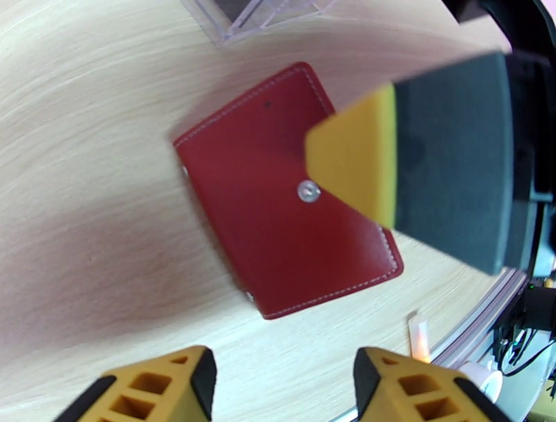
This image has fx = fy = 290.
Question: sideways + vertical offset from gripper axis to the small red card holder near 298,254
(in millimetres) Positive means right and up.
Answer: (+6, +9)

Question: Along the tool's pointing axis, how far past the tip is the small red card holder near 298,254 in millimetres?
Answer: 50

